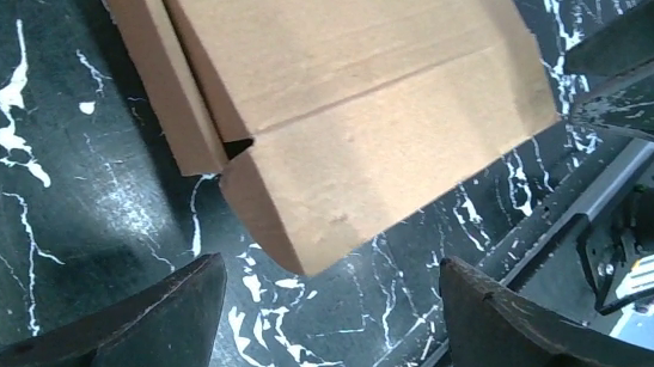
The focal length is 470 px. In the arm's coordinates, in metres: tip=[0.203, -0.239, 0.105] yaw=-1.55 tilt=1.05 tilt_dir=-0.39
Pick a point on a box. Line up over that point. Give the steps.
Box: pixel (355, 50)
Going straight down, the gripper lands at: (308, 263)
Error right in the image ≈ 0.026 m
Error up in the image ≈ 0.082 m
Image right, in the arm's axes = (cos(yaw), sin(yaw)) = (cos(-1.55), sin(-1.55)) = (0.021, -1.000)
Image up, in the arm's axes = (-sin(yaw), cos(yaw)) = (1.000, 0.021)
Move = error right * image right + error up * image up = 0.026 * (0.021, -1.000) + 0.082 * (1.000, 0.021) = (0.083, -0.024) m
Goal = tip + move = (0.203, -0.239) + (0.083, -0.024) = (0.286, -0.263) m
Length of the move = sqrt(0.083^2 + (-0.024)^2) = 0.086 m
Lined up already (within 0.02 m)? 0.086 >= 0.02, so no
